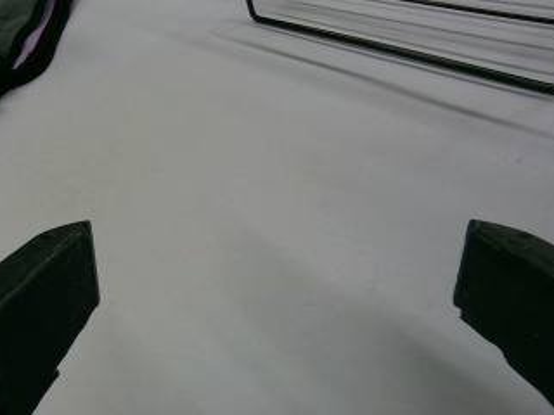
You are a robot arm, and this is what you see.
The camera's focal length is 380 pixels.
spatial distance the point at 158,346 to the point at 111,106 (meters):
0.179
distance between the point at 309,180 and the point at 523,332 (meters):
0.112
the point at 184,249 distance from lens (meters):
0.167
closest to lens, the point at 523,332 or the point at 366,367:
point at 523,332
estimated depth of the point at 542,246 (meters):
0.079
nearer to lens (the point at 111,106 / the point at 309,180):
point at 309,180
